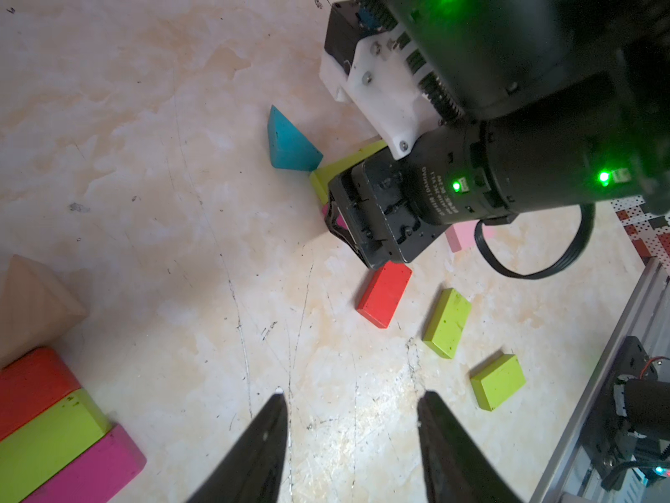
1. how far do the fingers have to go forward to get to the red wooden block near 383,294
Approximately 5.9 in.
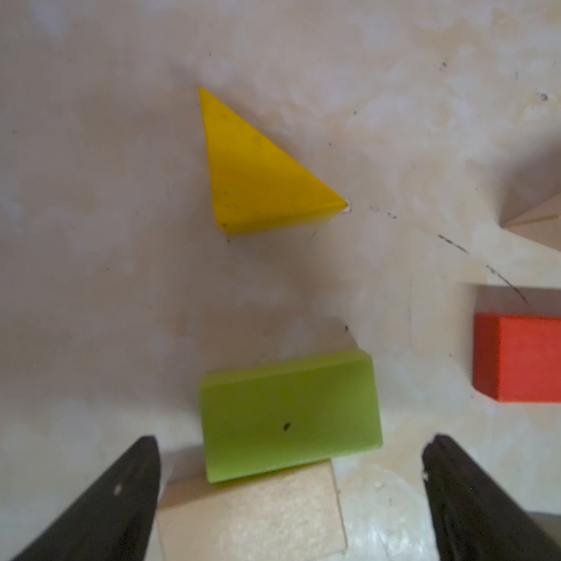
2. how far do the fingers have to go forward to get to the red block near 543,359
Approximately 1.5 in.
